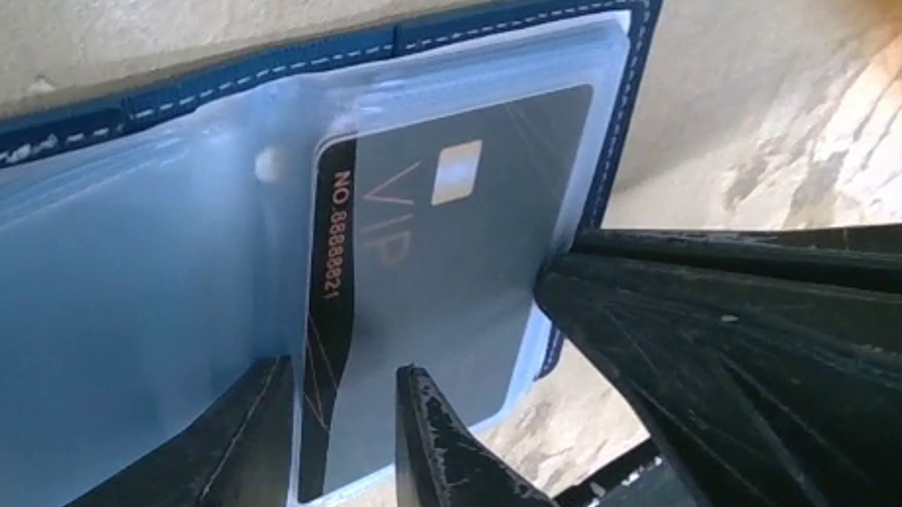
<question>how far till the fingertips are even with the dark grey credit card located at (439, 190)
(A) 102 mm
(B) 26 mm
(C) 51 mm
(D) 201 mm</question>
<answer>B</answer>
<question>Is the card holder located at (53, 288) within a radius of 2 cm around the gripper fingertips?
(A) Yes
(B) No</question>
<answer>B</answer>
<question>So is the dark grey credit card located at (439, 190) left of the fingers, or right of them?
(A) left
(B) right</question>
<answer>B</answer>
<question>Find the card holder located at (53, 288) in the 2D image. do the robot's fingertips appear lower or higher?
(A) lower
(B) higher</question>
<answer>A</answer>
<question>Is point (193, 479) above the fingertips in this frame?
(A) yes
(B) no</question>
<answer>B</answer>
